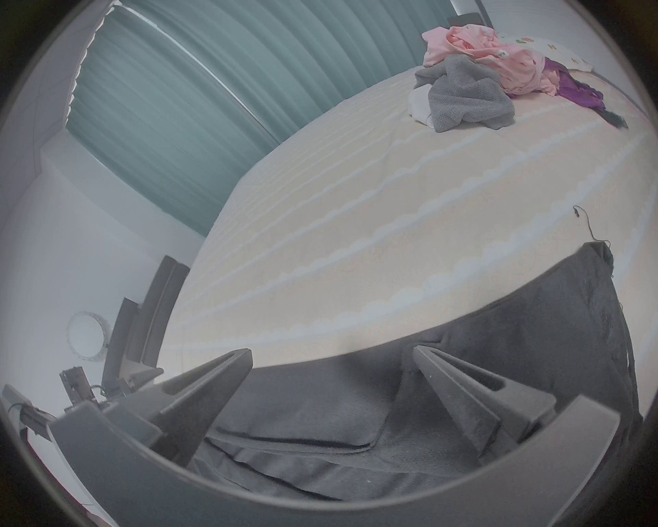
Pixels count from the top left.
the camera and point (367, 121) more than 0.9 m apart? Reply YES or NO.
NO.

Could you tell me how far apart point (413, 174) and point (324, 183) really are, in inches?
6.7 in.

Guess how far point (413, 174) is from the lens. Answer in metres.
0.200 m.

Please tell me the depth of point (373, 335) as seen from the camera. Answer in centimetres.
13.8 cm.

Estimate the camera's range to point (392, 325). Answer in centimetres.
13.4 cm.

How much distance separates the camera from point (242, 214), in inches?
21.7 in.

